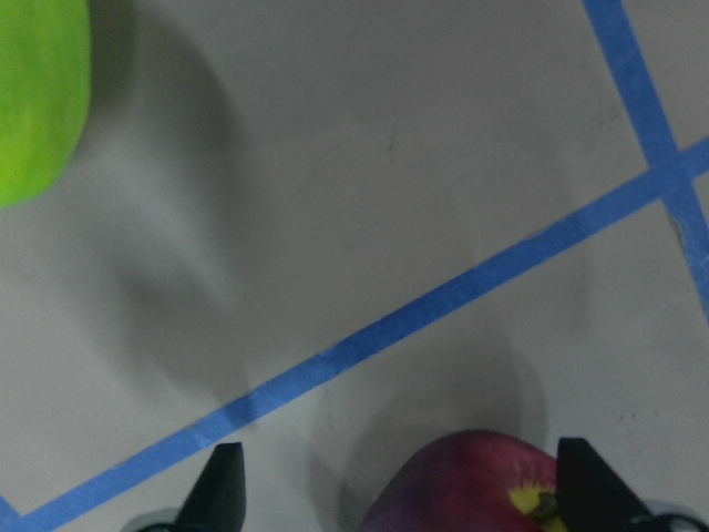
The maroon apple at pixel (473, 481), left of the hand or right of it? Answer in a sentence.
With respect to the fingers, the maroon apple at pixel (473, 481) is located on the right.

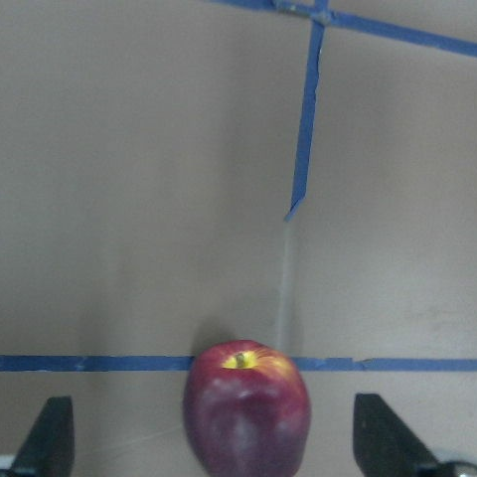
The maroon apple at pixel (245, 399), left of the hand or right of it? Answer in a sentence.
With respect to the fingers, the maroon apple at pixel (245, 399) is located on the right.

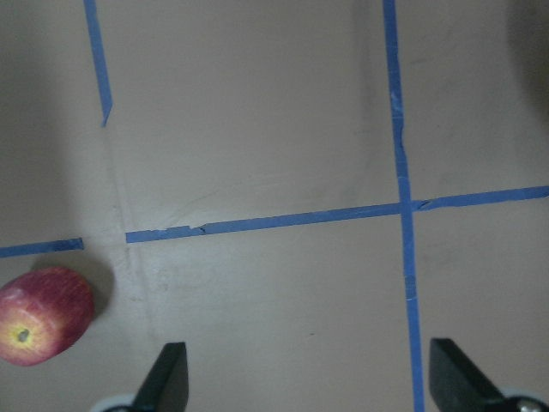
The maroon apple at pixel (46, 304), left of the hand or right of it? Answer in a sentence.
With respect to the fingers, the maroon apple at pixel (46, 304) is located on the left.

